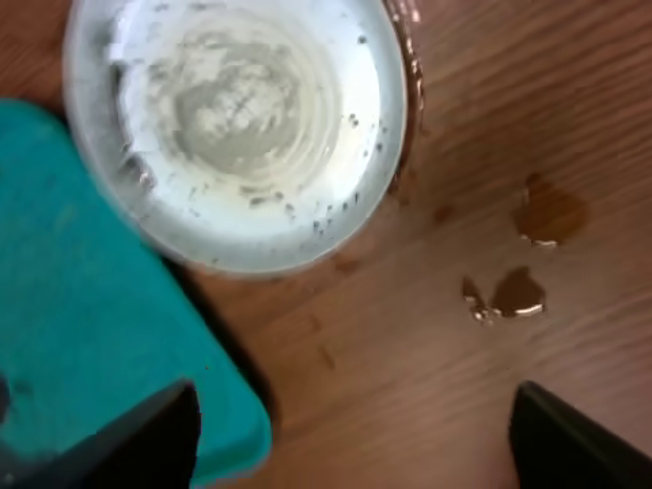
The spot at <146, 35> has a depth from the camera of 24.0 centimeters.
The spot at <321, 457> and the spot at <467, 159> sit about 24.0 centimeters from each other.
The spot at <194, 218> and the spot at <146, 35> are 10.3 centimeters apart.
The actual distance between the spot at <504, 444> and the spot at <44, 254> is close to 34.6 centimeters.
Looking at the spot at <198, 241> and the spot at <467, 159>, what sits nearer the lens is the spot at <467, 159>.
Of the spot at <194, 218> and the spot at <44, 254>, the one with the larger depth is the spot at <44, 254>.
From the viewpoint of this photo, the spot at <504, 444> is 28.8 centimeters away.
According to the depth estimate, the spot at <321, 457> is 32.9 centimeters from the camera.
